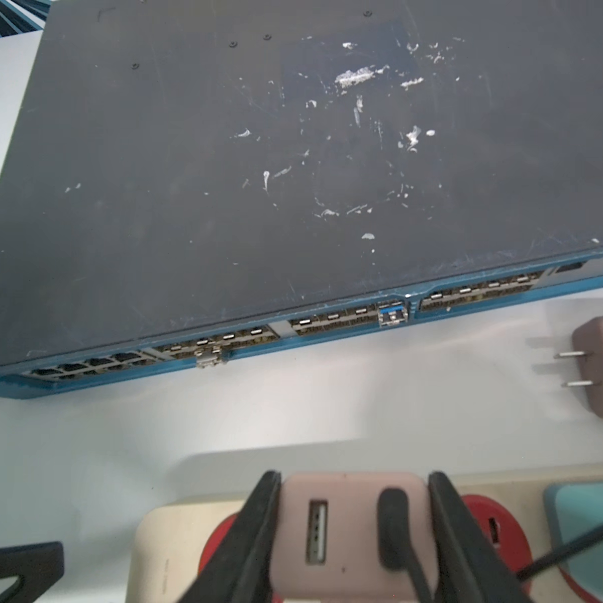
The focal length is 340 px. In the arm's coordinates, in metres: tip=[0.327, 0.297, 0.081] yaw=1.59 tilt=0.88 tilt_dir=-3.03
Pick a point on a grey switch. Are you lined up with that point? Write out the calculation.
Grey switch: pixel (348, 155)
Spot straight below the gripper: (354, 489)
Error right in the picture ≈ -0.008 m
Error up in the picture ≈ 0.147 m
Picture right, in the arm's axes = (cos(yaw), sin(yaw)) = (cos(1.59), sin(1.59)) = (-0.019, 1.000)
Picture up, in the arm's axes = (-sin(yaw), cos(yaw)) = (-1.000, -0.019)
Move = error right × picture right + error up × picture up = -0.008 × (-0.019, 1.000) + 0.147 × (-1.000, -0.019) = (-0.147, -0.011) m
New position = tip + move = (0.327, 0.297) + (-0.147, -0.011) = (0.180, 0.286) m
Distance to move = √((-0.147)² + (-0.011)²) = 0.147 m
Lined up (within 0.02 m)? 0.147 ≥ 0.02, so no
